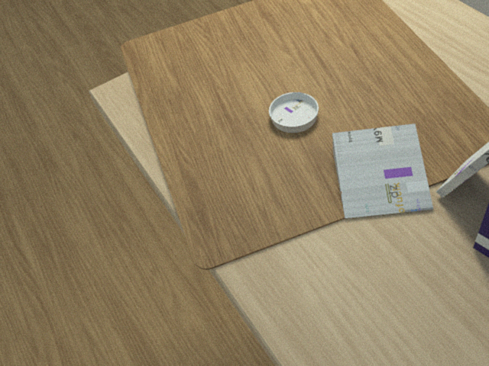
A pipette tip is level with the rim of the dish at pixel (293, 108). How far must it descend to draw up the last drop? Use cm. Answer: Approximately 1.0 centimeters
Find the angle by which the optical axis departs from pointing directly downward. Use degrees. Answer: Approximately 40 degrees
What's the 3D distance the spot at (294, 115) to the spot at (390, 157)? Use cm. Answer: Approximately 13.8 centimeters
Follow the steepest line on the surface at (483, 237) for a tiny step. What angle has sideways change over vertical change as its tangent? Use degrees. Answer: Approximately 0 degrees
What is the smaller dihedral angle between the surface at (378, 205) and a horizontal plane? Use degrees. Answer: Approximately 16 degrees
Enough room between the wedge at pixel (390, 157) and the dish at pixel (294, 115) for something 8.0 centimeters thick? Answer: No
